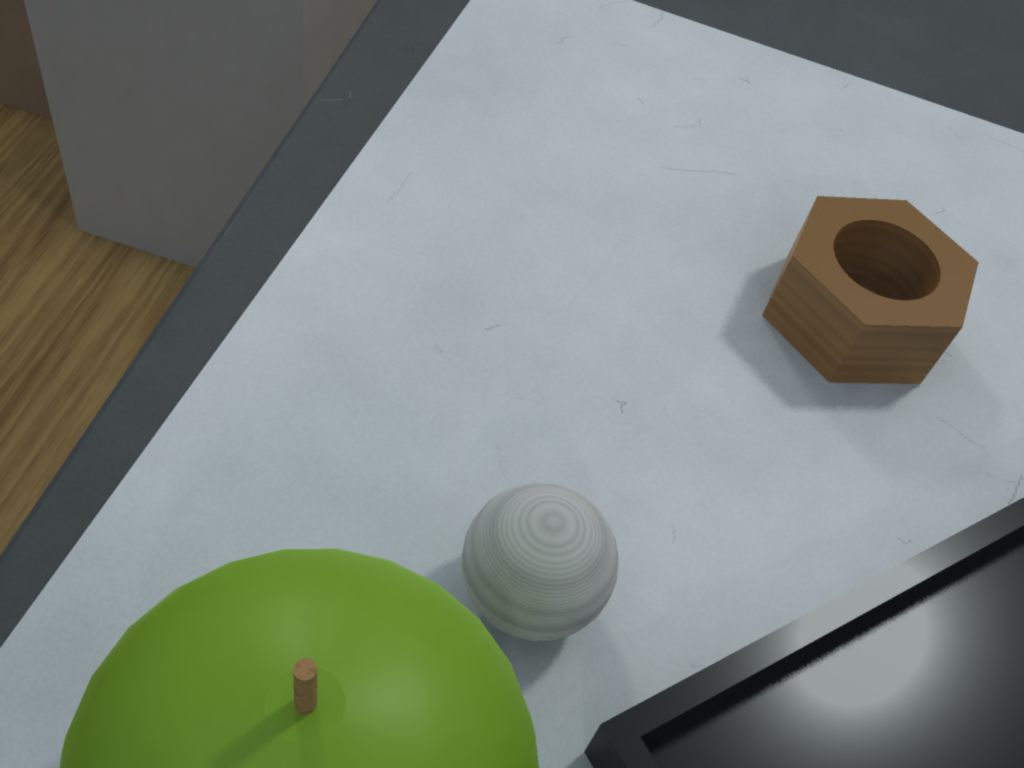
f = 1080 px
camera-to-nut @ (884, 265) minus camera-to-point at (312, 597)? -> The nut @ (884, 265) is more remote from the camera than the point at (312, 597) by 4.8 inches.
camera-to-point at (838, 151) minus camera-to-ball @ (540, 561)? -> The point at (838, 151) is more remote from the camera than the ball @ (540, 561) by 4.6 inches.
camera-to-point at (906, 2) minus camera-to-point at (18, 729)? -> The point at (906, 2) is more remote from the camera than the point at (18, 729) by 6.9 inches.
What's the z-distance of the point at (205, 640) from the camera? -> The depth of the point at (205, 640) is 5.0 inches.
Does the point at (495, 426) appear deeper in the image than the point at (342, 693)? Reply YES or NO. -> YES
